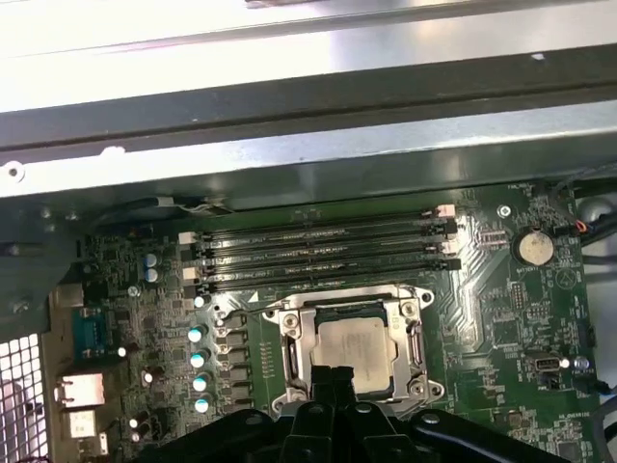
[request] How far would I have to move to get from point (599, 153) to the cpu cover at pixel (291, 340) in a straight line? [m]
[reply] 0.179 m.
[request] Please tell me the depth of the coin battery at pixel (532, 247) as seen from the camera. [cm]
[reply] 22.2 cm.
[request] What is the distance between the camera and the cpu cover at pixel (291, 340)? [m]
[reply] 0.227 m.
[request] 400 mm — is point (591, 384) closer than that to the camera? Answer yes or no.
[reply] Yes.
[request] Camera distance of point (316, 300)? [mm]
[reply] 228 mm.
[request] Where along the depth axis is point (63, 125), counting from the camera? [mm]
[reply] 83 mm.
